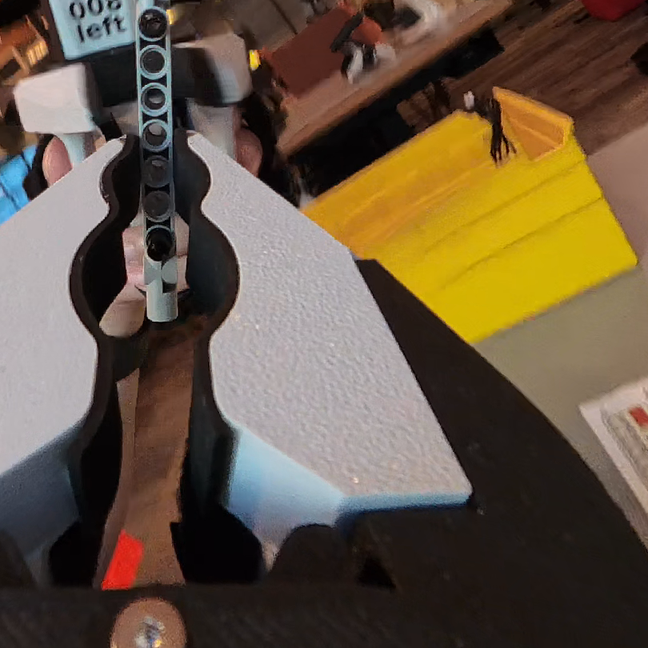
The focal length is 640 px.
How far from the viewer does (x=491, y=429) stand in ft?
0.268

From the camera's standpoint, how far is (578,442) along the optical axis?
0.367m

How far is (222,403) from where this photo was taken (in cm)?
7.6

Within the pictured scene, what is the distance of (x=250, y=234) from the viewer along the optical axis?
10.0cm

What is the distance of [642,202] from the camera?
1.729ft

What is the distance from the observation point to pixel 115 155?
0.112 metres

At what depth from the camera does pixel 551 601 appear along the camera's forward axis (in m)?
0.069

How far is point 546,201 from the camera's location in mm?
441

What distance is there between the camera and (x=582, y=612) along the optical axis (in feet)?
0.226
